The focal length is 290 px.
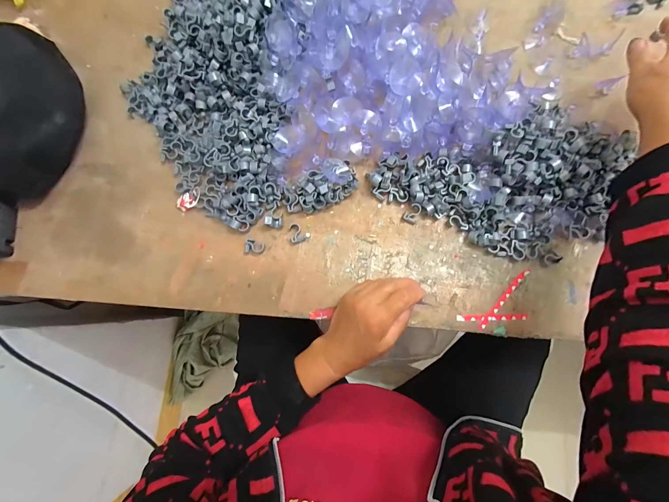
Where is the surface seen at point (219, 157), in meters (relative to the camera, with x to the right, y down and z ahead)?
(-0.153, -0.124, 0.386)

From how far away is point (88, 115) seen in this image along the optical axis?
431mm

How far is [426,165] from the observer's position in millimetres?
390

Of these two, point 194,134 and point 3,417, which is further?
point 3,417

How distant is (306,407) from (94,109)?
1.718 ft

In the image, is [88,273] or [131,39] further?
[131,39]

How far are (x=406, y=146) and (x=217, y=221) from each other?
271 mm

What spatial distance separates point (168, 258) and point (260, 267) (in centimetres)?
12.2

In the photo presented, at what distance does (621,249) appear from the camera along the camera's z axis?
0.844 ft

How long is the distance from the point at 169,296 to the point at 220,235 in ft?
0.326

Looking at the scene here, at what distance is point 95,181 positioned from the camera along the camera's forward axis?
410mm

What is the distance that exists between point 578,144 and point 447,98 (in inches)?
6.69

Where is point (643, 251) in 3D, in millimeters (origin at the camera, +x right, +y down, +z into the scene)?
(258, 1, 242)

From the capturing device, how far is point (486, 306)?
367 millimetres

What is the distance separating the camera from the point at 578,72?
17.13 inches

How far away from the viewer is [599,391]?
0.211 meters

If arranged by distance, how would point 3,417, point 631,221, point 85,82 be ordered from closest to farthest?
1. point 631,221
2. point 85,82
3. point 3,417

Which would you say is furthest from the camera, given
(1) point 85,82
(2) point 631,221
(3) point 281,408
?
(1) point 85,82

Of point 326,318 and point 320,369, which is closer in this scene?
point 320,369

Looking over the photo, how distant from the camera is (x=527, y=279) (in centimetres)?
37.1

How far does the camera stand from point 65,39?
0.453 meters

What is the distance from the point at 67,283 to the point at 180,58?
1.103 ft

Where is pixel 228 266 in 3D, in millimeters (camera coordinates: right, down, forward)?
(-139, 21, 379)
